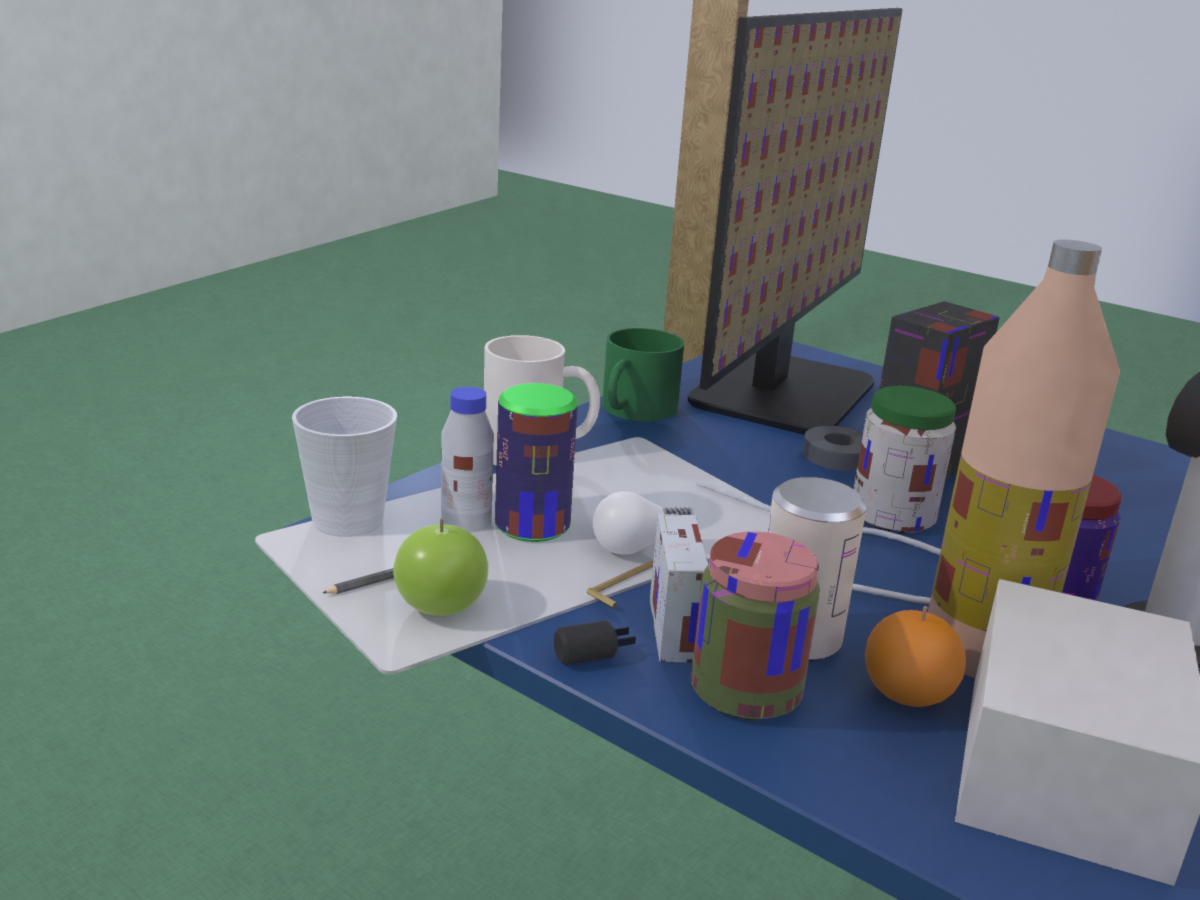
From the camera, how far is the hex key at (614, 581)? 906 mm
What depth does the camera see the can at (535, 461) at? 930 mm
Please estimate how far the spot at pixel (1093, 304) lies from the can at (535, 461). 433 mm
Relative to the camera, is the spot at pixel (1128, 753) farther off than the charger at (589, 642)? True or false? false
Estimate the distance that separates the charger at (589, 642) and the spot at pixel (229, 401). 2736 mm
